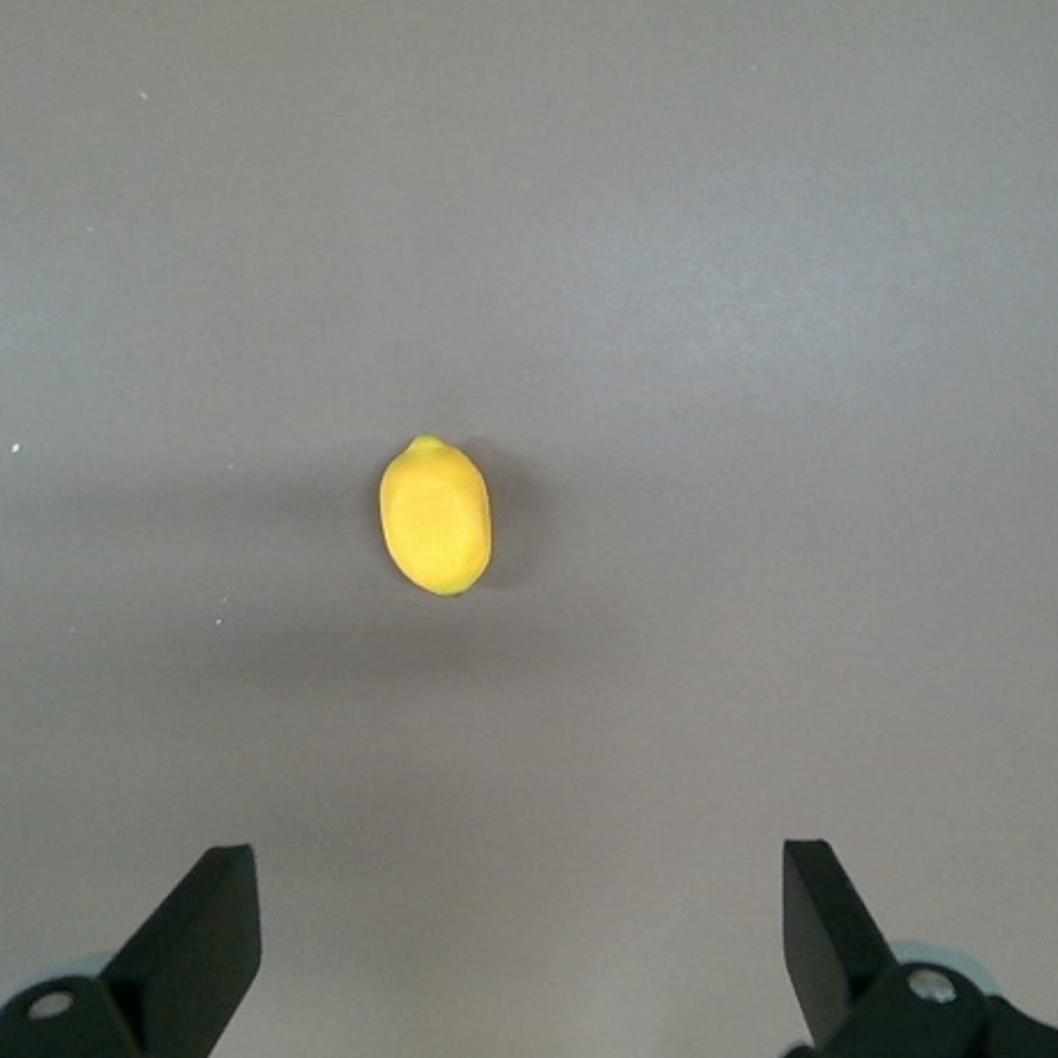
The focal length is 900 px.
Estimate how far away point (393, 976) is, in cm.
60.0
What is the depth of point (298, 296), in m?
0.520
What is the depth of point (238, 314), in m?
0.522
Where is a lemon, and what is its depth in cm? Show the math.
Position in the image: (432, 489)
Edges: (435, 439), (435, 593)
Span in pixels = 593 - 439 = 154 px
Physical span ≈ 8.7 cm
Distance from the camera = focal length · physical span / span in pixels = 900 · 8.7 / 154 = 50.8 cm
